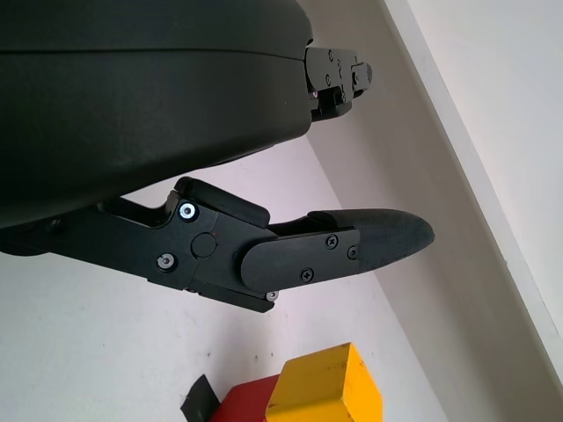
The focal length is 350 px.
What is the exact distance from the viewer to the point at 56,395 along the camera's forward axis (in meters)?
0.135

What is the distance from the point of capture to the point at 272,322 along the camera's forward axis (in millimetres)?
271

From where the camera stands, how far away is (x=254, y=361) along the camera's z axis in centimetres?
24.0

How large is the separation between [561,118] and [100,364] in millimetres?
601

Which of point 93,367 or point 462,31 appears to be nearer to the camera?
point 93,367

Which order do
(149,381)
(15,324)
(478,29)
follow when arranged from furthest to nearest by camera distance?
(478,29) → (149,381) → (15,324)

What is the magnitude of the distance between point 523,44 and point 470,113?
106 millimetres

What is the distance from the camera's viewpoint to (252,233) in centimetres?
8.2

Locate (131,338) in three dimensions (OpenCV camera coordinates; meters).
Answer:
(-0.073, 0.064, 0.169)

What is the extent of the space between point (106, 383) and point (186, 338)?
50mm

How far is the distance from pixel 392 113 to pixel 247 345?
380mm

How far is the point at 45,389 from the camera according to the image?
0.133m

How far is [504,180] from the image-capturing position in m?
0.502

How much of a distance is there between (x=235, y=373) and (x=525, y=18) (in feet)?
1.788

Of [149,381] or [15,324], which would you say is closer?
[15,324]

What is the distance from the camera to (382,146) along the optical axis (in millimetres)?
506

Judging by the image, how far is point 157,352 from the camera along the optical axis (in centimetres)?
17.8

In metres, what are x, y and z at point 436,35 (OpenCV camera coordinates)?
(0.207, -0.231, 0.454)

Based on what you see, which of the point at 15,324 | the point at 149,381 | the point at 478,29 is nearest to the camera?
the point at 15,324

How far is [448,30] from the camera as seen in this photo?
45.3 cm

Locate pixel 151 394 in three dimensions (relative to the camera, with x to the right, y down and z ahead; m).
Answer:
(-0.063, 0.091, 0.168)

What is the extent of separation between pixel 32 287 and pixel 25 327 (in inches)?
0.61

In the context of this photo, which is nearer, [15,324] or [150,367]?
[15,324]
